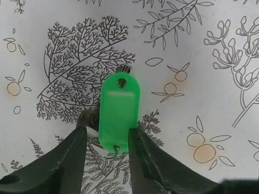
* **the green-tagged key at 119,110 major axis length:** 5.1 centimeters
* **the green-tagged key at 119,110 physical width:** 2.2 centimeters
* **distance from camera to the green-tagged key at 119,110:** 14.4 centimeters
